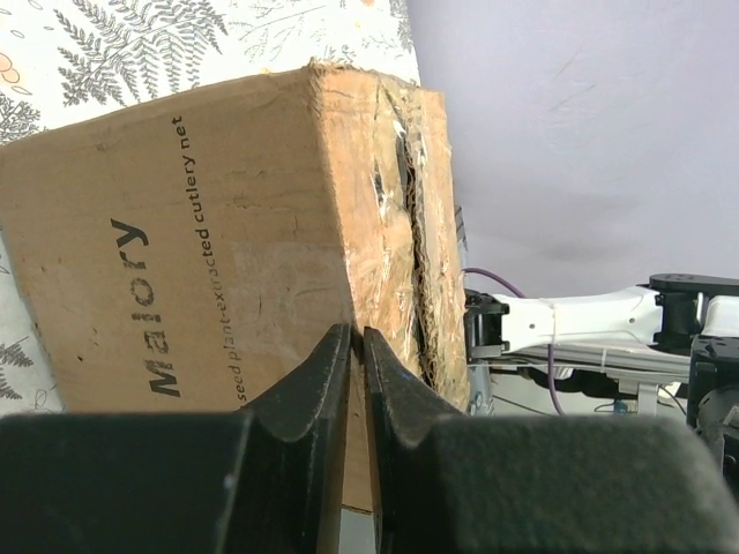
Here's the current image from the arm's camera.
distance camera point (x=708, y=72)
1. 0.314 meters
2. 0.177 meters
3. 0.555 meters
3
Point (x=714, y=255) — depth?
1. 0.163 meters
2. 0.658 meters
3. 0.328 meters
2
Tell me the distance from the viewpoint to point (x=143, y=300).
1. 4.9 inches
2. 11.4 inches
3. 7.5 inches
3
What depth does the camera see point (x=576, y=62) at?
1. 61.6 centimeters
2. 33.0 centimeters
1
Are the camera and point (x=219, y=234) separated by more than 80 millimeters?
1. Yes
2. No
1
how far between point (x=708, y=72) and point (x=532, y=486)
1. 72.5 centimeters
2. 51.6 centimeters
1
